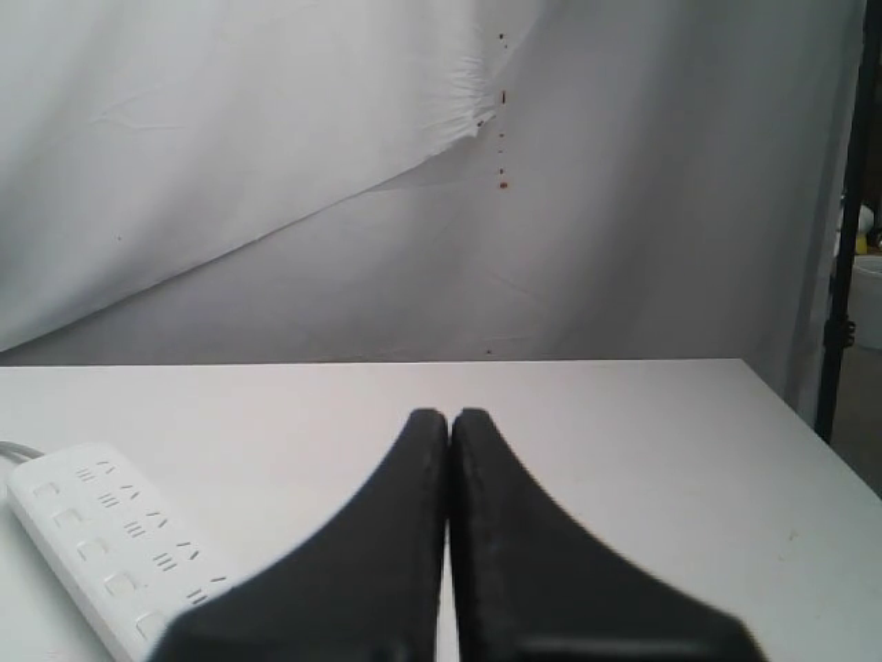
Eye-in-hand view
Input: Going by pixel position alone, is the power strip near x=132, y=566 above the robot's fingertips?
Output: no
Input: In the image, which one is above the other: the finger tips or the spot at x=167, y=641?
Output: the finger tips
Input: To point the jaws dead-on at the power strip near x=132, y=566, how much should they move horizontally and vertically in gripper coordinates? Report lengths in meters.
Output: left by 0.177 m, down by 0.208 m
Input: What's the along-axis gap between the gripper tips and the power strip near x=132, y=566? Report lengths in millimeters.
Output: 221 mm
